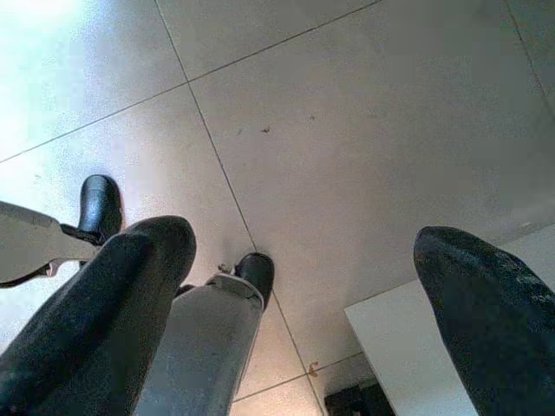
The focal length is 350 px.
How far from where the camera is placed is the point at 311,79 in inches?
24.71

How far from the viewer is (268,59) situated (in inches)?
24.58

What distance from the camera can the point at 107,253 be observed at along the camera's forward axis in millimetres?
69

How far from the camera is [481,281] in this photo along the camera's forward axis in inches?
2.79

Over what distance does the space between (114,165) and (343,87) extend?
0.44 metres

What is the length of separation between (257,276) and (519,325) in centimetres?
56.0

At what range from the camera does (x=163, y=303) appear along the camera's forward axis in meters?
0.08

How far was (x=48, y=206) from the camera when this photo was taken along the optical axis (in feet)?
2.13

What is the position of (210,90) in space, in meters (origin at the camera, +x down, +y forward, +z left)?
(-0.203, 0.628, 0.121)

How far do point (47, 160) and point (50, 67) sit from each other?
0.17 m

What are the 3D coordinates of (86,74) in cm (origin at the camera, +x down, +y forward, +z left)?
(-23.2, 63.0, 34.5)

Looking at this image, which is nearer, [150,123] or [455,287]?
[455,287]

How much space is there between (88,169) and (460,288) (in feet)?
2.26

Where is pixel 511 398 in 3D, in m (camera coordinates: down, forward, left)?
(0.036, 0.065, -0.044)

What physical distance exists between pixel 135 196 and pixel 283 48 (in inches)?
14.83

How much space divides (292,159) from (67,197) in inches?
16.61

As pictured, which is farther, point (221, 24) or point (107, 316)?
point (221, 24)

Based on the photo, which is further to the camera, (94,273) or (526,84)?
(526,84)

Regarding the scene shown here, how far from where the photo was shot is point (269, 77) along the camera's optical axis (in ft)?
2.06

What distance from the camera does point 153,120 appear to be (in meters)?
0.63

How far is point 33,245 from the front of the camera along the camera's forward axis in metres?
0.39
